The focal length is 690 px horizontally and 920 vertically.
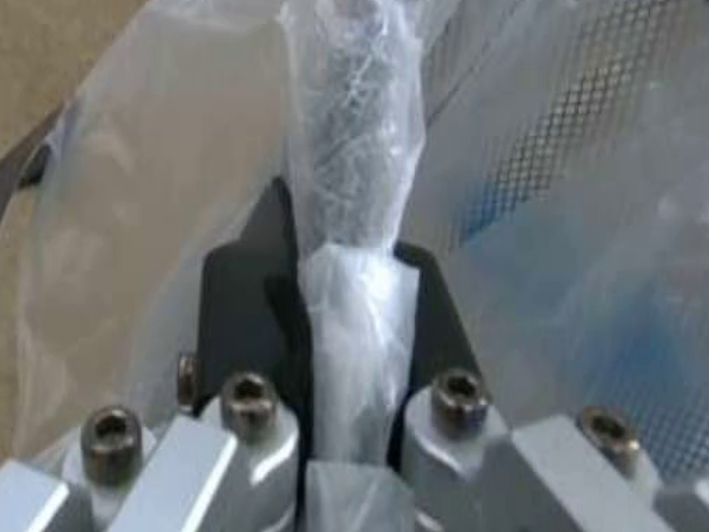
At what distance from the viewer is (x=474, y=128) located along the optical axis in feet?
0.67

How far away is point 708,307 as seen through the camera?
0.738 ft

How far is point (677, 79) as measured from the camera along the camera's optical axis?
0.20 m

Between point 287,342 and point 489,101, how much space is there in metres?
0.11

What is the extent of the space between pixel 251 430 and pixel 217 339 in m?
0.02

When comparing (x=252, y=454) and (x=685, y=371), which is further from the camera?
(x=685, y=371)

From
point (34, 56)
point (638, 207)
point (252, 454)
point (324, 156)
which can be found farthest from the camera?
point (34, 56)

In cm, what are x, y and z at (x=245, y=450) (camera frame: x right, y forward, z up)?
(-1.4, 8.8, -1.8)

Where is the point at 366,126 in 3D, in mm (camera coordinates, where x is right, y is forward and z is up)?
(2, 115, 18)

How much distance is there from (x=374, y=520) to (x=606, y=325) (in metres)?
0.16

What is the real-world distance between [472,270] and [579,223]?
35 mm

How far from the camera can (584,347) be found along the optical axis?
0.784 feet

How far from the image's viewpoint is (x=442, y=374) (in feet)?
0.34

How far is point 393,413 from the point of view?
10.7 cm

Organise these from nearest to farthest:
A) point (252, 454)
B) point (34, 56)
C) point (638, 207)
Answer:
1. point (252, 454)
2. point (638, 207)
3. point (34, 56)

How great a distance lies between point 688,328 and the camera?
0.23 meters

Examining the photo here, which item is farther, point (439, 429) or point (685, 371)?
point (685, 371)

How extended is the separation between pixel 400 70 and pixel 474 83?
81 millimetres

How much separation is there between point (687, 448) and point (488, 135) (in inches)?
3.96

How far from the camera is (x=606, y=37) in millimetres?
193

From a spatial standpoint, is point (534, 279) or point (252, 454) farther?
point (534, 279)

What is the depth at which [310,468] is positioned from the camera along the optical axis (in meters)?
0.10

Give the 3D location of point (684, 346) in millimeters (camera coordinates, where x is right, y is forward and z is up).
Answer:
(101, 230, -19)
